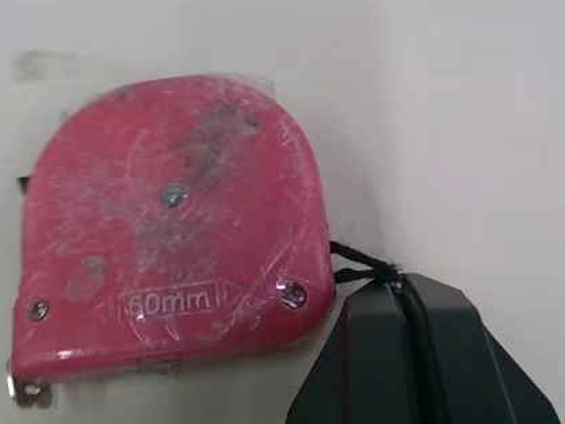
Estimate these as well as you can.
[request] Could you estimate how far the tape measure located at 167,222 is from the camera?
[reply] around 9.0 centimeters
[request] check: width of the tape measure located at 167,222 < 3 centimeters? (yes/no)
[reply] no
